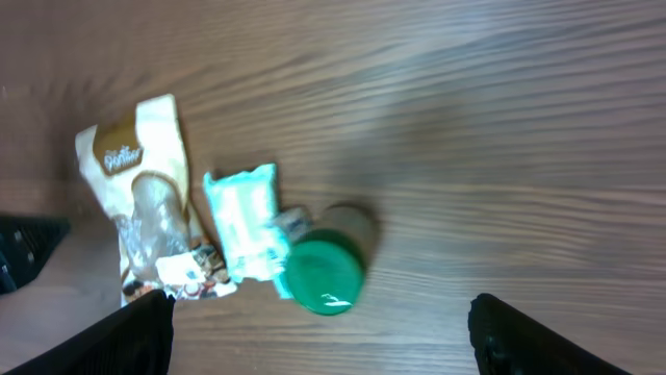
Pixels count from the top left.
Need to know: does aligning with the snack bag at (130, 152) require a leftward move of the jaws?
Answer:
Yes.
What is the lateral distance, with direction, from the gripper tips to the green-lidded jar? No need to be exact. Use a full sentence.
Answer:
Lining my fingers up with the green-lidded jar takes a sideways move of 5 mm left.
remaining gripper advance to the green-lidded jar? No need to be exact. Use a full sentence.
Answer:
The fingertips would draw level with the green-lidded jar after a forward move of 134 mm.
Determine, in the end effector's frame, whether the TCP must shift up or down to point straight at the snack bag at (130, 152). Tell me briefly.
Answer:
You'd move down.
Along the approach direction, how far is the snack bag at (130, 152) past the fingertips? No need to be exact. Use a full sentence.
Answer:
The approach depth from the fingertips to the snack bag at (130, 152) is about 268 mm.
